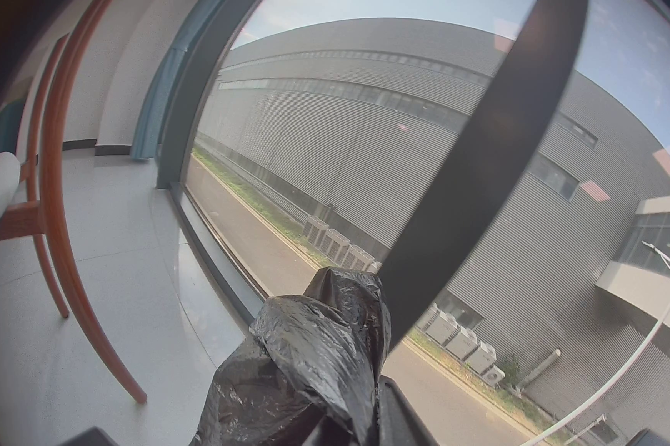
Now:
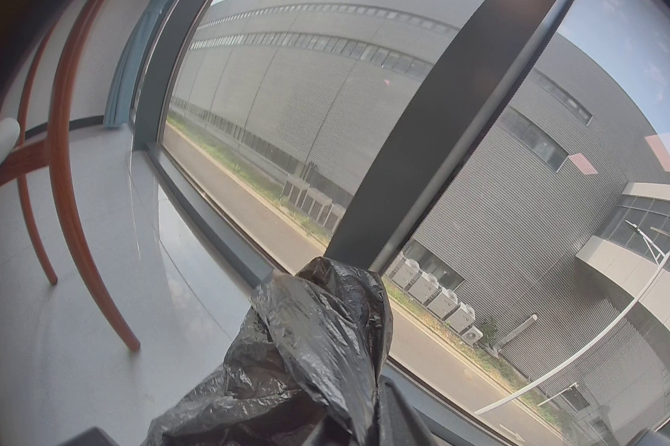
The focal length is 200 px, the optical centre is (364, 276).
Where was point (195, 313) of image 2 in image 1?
[203, 369]
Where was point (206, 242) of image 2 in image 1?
[219, 292]
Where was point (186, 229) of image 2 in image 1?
[201, 277]
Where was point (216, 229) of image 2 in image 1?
[230, 281]
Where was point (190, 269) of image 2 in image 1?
[201, 321]
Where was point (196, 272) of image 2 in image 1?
[207, 325]
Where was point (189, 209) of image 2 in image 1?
[205, 257]
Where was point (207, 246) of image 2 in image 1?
[220, 297]
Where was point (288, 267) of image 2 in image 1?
hidden
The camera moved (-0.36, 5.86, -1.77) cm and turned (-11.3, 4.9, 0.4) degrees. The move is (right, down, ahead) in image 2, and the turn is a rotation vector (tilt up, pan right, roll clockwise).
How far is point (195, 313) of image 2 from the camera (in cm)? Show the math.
Match in image 1: (203, 369)
Lens distortion: too large to triangulate
Depth by eye ≈ 36.4 cm
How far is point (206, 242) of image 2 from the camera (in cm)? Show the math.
Match in image 1: (219, 292)
Lens distortion: too large to triangulate
Depth by eye ≈ 51.4 cm
